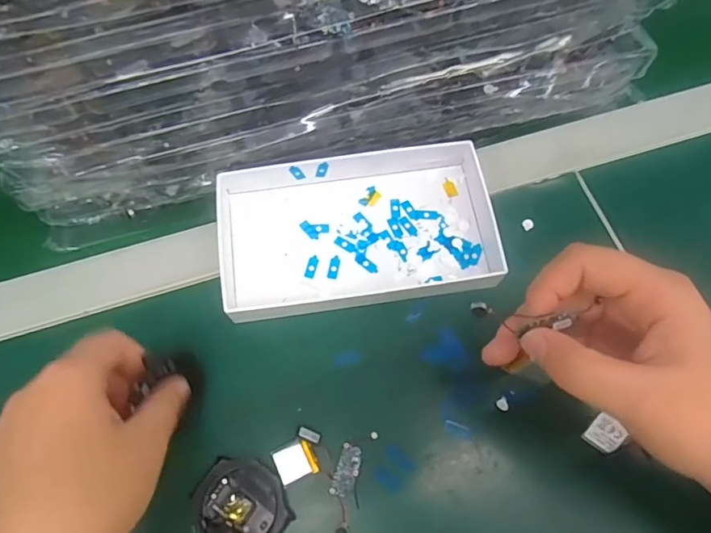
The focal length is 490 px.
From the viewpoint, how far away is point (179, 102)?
0.291m

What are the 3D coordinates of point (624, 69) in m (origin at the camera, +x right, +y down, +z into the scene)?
(0.192, -0.140, 0.354)

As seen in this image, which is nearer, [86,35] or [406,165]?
[86,35]

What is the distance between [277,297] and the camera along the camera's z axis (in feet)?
1.045

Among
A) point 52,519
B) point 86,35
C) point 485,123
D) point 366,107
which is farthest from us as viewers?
point 485,123

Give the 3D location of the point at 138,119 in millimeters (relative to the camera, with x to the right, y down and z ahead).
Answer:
(-127, -87, 288)

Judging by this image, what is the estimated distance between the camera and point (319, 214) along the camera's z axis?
344mm

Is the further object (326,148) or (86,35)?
(326,148)

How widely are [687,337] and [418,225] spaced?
0.178 meters

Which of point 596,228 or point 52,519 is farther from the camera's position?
point 596,228

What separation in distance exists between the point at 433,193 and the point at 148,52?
0.646ft

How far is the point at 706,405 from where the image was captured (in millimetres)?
192

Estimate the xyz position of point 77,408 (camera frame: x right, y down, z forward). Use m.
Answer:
(-0.122, 0.062, 0.215)

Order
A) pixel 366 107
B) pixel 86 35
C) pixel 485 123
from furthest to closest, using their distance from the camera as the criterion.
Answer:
pixel 485 123 → pixel 366 107 → pixel 86 35

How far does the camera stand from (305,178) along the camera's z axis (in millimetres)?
343

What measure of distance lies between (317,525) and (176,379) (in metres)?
0.137

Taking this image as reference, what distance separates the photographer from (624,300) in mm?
213

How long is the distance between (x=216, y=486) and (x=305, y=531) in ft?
0.249

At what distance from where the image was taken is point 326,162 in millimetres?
337

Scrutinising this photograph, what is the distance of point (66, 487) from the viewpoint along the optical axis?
7.75 inches

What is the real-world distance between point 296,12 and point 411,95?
106 millimetres

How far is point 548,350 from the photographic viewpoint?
21.0 cm

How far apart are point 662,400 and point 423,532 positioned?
20.3 centimetres
